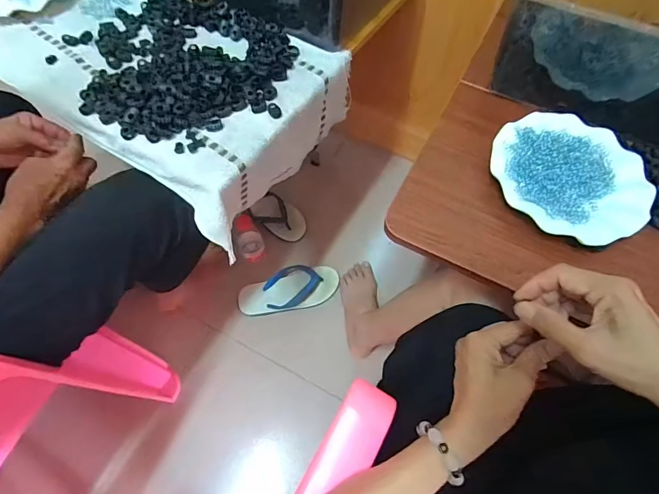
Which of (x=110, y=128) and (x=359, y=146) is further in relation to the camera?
(x=359, y=146)

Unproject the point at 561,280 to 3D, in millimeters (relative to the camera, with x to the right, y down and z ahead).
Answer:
(191, 27, 304)

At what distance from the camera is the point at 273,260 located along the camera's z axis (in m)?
0.977

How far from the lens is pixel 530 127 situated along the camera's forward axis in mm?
460

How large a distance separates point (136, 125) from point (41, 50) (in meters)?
0.208

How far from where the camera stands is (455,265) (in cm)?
40.8

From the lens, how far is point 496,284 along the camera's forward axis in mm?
395

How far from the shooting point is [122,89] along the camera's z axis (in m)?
0.511

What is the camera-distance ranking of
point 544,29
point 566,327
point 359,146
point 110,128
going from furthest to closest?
point 359,146 → point 110,128 → point 544,29 → point 566,327

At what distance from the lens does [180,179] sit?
48.8cm

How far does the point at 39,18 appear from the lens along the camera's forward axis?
0.590 meters

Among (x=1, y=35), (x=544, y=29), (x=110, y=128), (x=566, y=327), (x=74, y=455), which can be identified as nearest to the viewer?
(x=566, y=327)

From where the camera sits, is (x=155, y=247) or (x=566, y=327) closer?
(x=566, y=327)

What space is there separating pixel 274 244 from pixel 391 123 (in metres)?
0.442

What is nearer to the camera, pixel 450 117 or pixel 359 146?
pixel 450 117

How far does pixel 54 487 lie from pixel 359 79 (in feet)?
3.452

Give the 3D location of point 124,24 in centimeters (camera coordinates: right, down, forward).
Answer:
(-30.9, -33.8, 59.3)

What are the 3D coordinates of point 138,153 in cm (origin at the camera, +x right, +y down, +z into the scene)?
(-24.1, -12.0, 50.1)

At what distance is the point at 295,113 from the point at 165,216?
8.84 inches

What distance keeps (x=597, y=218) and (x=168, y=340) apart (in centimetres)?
83.8

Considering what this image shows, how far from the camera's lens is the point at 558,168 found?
1.405 ft

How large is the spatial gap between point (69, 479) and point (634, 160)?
1.044 metres

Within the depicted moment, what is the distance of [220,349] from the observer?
0.857 metres
